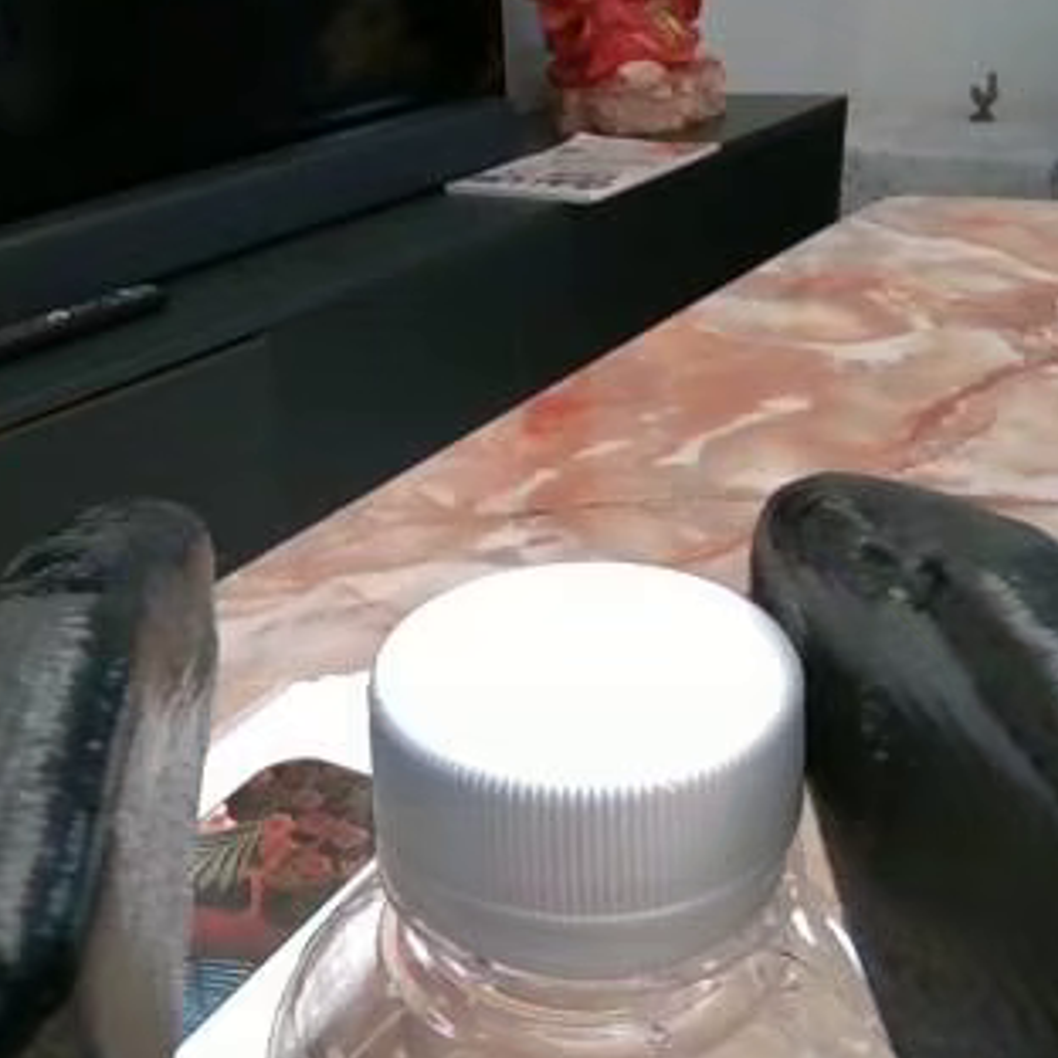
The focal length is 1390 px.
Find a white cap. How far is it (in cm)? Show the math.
Position in the image: (584, 723)
Opposite edges: (374, 769), (801, 769)
Size in the image = 801 - 374 = 427 px
True size ≈ 2.6 cm
Depth = focal length * true size / size in the image = 1390 * 2.6 / 427 = 8.5 cm
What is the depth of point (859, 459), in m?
0.44
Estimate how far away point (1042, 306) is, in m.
0.55
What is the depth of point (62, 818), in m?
0.06
